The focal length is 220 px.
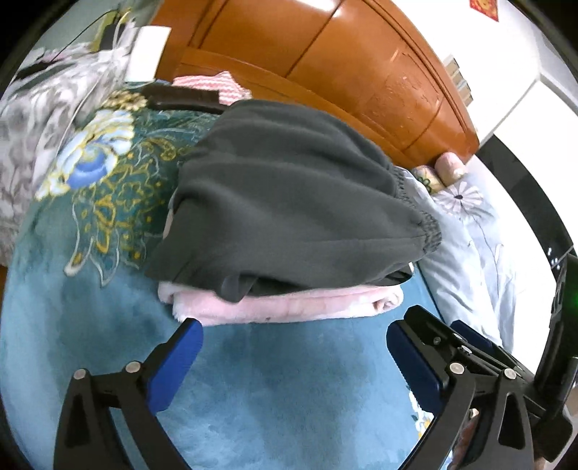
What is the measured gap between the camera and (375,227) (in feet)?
0.478

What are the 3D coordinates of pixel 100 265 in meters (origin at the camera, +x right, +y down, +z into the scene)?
(-0.158, 0.011, 0.134)

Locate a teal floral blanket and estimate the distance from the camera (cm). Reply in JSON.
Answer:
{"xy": [252, 390], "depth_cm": 15.0}

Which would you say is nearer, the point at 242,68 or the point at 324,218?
the point at 324,218

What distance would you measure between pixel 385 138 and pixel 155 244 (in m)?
0.878

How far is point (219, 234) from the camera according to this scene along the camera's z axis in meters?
0.101

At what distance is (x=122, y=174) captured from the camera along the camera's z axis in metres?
0.192

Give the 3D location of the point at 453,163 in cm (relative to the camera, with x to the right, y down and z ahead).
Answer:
(78.1, -42.7, 80.1)

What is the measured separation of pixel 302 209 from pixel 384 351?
0.237 meters

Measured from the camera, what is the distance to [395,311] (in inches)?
12.78

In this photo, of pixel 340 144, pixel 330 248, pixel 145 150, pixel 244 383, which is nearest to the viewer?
pixel 330 248

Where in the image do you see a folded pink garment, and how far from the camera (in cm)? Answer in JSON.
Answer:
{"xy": [289, 307], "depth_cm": 17.4}

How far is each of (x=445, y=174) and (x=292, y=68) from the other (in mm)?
851

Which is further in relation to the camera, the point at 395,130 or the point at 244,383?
the point at 395,130

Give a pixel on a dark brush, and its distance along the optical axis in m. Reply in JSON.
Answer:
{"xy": [180, 97], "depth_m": 0.314}

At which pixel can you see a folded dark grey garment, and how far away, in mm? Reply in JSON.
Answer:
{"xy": [289, 202], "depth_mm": 128}

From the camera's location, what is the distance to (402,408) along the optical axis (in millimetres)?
214

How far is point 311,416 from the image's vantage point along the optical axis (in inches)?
6.24

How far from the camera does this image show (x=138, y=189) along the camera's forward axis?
0.645ft

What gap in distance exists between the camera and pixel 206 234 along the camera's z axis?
10.3cm

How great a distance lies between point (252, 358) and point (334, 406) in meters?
0.098
